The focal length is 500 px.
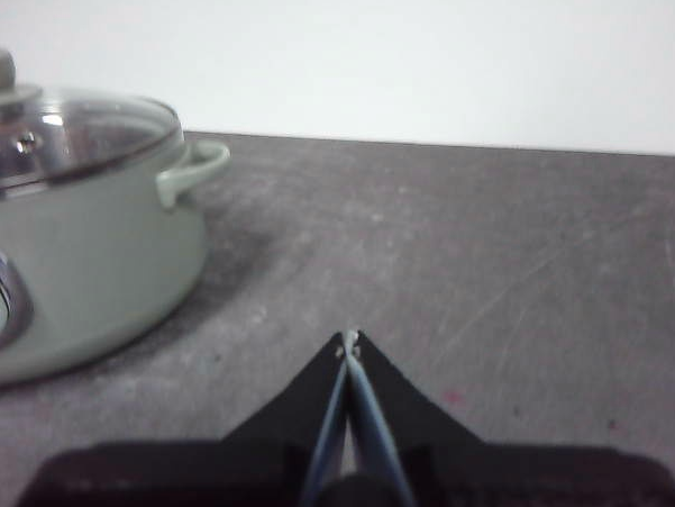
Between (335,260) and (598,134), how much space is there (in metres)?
0.479

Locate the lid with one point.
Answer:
[72, 129]

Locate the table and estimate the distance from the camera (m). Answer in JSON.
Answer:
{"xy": [520, 260], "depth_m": 0.457}

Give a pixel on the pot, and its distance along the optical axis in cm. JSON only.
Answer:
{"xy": [81, 260], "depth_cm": 29.9}

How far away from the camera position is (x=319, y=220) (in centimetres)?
54.1

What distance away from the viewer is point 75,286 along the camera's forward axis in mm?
301

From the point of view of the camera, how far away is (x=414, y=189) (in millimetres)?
610

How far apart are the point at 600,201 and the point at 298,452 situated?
58.7 centimetres

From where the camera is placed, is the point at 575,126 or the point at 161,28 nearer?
the point at 575,126

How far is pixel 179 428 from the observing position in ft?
0.977

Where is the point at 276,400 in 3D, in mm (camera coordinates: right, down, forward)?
(-11, 27, 93)

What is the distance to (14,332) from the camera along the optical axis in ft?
0.944

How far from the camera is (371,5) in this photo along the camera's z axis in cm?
70.9

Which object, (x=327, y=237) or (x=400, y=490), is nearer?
(x=400, y=490)

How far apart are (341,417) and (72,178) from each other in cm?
23.9

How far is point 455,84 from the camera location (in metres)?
0.731

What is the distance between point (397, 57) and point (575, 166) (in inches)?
11.54

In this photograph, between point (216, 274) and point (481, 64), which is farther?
point (481, 64)

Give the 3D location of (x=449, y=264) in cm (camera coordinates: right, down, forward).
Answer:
(10.1, 1.0, 45.5)

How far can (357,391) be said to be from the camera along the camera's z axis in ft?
0.348
